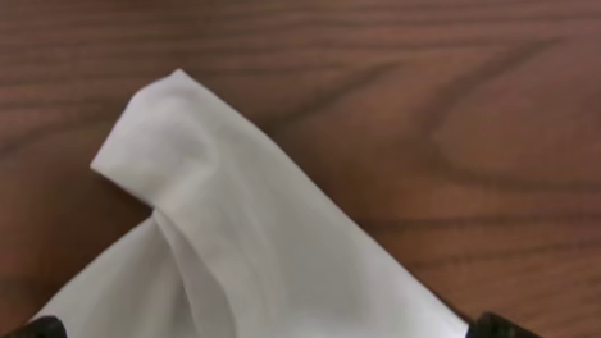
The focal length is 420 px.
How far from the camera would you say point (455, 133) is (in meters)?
0.187

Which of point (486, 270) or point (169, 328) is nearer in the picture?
point (169, 328)

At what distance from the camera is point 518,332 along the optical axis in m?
0.082

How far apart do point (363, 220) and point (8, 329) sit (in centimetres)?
13.1

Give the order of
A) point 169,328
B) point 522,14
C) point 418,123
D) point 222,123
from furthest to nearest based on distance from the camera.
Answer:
point 522,14
point 418,123
point 222,123
point 169,328

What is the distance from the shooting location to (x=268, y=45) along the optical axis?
0.185 m

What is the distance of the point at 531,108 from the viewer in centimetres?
19.9

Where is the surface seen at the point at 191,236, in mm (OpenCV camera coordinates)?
(-37, 23, 139)

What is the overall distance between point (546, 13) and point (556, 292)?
138 mm

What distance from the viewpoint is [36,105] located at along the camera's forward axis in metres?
0.156

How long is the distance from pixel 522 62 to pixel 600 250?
0.298 feet

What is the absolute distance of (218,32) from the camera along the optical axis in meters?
0.182

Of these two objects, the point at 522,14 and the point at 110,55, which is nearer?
the point at 110,55

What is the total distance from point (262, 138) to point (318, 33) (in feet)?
0.207

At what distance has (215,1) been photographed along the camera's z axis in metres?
0.188

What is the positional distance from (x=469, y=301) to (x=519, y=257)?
0.096 feet

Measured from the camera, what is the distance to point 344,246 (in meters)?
0.151

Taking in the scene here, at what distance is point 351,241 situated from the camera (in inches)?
5.99

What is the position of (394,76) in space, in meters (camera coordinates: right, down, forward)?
(0.041, -0.041, 0.191)

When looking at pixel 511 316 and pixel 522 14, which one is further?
pixel 522 14

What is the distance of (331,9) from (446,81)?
0.062m

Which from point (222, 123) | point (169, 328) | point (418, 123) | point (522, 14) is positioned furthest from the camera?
point (522, 14)

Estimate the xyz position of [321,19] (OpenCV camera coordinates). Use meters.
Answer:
(0.009, -0.068, 0.194)
